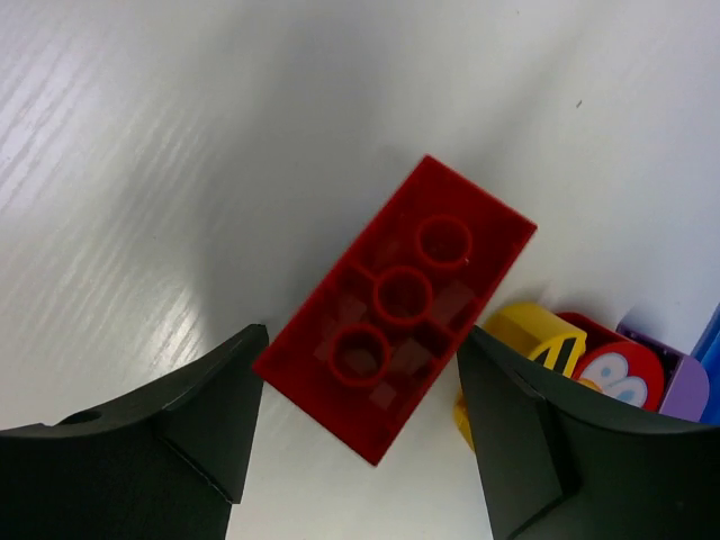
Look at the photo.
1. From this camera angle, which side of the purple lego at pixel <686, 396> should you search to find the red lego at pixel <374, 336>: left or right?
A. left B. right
A
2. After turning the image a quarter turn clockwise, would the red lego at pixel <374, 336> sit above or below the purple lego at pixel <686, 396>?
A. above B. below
A
